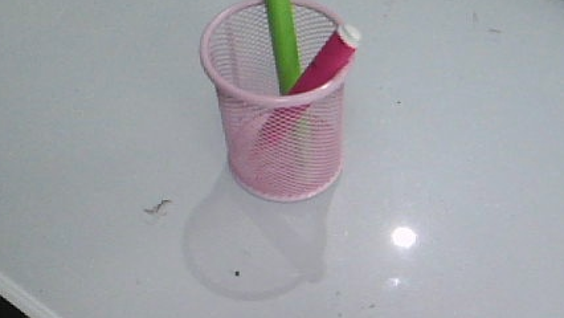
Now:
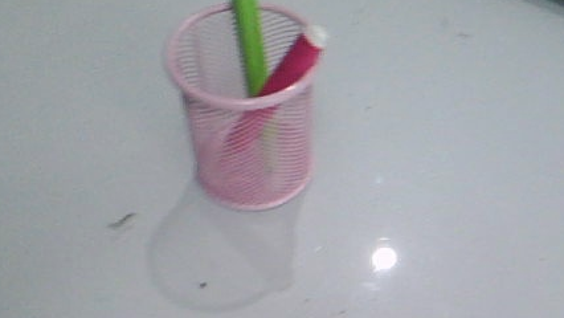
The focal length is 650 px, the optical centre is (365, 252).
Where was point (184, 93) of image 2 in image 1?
[218, 87]
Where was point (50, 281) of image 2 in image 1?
[92, 263]
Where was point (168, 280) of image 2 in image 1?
[202, 266]
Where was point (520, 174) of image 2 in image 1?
[546, 174]
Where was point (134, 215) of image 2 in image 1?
[170, 201]
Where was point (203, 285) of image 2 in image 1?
[236, 273]
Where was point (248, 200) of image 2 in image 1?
[279, 192]
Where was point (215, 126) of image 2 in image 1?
[248, 120]
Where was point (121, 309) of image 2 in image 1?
[157, 293]
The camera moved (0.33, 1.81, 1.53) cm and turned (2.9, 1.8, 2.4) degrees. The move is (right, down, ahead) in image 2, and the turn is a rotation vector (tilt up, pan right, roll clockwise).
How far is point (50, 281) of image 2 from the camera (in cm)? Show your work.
In image 1: (92, 263)
Lens distortion: small
With the camera's turn undone = (92, 263) rotated by (-2.9, -1.8, -2.4) degrees = (68, 308)
Shift in y = 308 - 281 = 27 px
Pixels from centre = 308 - 252 = 56 px
Depth = (focal length * move down - pixels from centre * move ahead) / shift = (650 * 1.81 - 56 * 1.53) / 27 = (1176.5 - 85.68) / 27 = 1090.82 / 27 = 40.4 cm
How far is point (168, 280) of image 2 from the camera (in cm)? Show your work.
In image 1: (202, 266)
Lens distortion: small
With the camera's turn undone = (202, 266) rotated by (-2.9, -1.8, -2.4) degrees = (181, 307)
Shift in y = 307 - 280 = 27 px
Pixels from centre = 307 - 252 = 55 px
Depth = (focal length * move down - pixels from centre * move ahead) / shift = (650 * 1.81 - 55 * 1.53) / 27 = (1176.5 - 84.15) / 27 = 1092.35 / 27 = 40.5 cm
